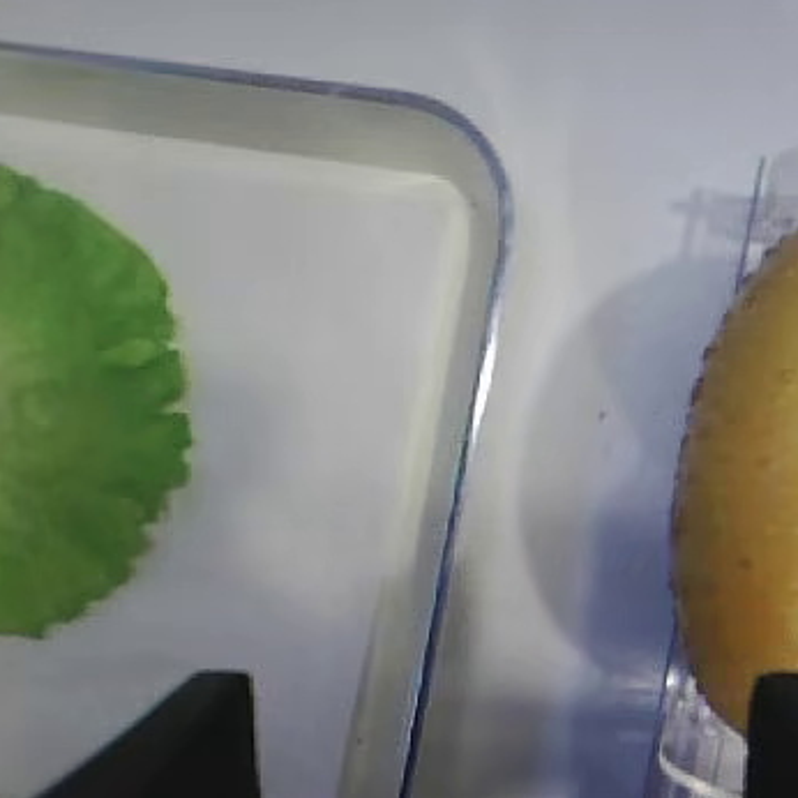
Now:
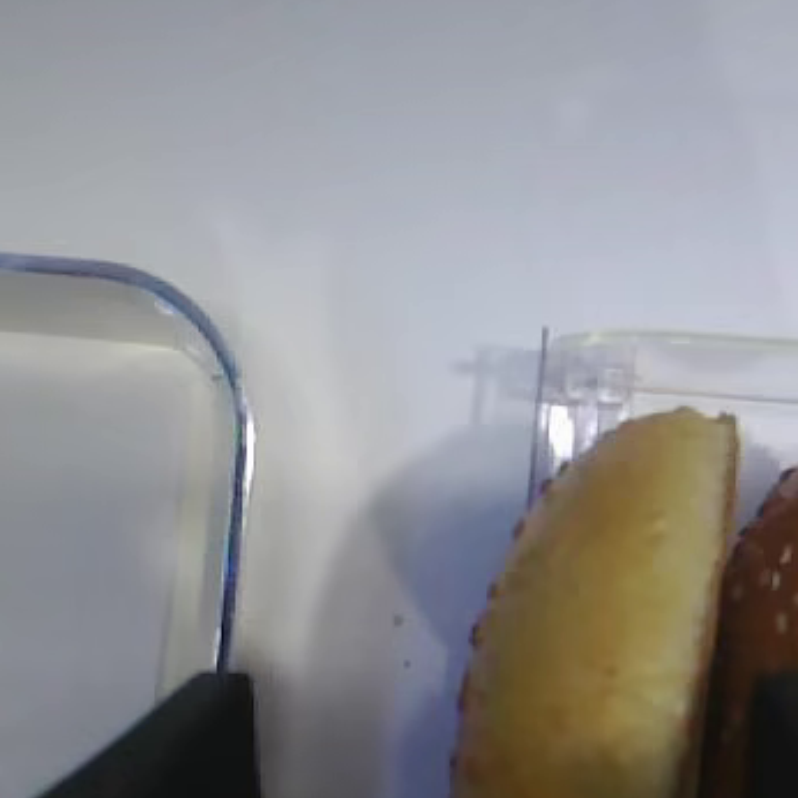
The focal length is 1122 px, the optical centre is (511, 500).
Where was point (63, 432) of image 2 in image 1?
[346, 243]
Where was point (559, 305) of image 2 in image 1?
[764, 159]
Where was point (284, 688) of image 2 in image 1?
[505, 463]
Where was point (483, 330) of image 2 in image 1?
[697, 178]
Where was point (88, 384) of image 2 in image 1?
[370, 205]
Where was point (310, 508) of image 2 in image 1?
[539, 318]
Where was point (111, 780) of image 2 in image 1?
on the gripper
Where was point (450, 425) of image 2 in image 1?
[662, 256]
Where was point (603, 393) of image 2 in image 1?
hidden
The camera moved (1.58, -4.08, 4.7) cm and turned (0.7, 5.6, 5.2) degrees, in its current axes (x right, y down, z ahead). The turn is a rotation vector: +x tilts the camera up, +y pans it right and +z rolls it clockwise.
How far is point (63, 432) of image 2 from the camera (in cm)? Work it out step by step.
Match in image 1: (346, 243)
Lens distortion: small
Without the rotation = (346, 243) rotated by (-0.7, -5.6, -5.2) degrees = (210, 274)
Shift in y = 274 - 432 = -158 px
Pixels from centre = 274 - 500 = -226 px
Depth = (focal length * move down - pixels from centre * move ahead) / shift = (1122 * (-4.08) - (-226) * 4.7) / (-158) = (-4577.76 - (-1062.2)) / (-158) = -3515.56 / (-158) = 22.3 cm
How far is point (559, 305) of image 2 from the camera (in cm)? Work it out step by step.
Match in image 1: (764, 159)
Lens distortion: small
Without the rotation = (764, 159) rotated by (-0.7, -5.6, -5.2) degrees = (620, 163)
Shift in y = 163 - 305 = -142 px
Pixels from centre = 163 - 500 = -337 px
Depth = (focal length * move down - pixels from centre * move ahead) / shift = (1122 * (-4.08) - (-337) * 4.7) / (-142) = (-4577.76 - (-1583.9)) / (-142) = -2993.86 / (-142) = 21.1 cm
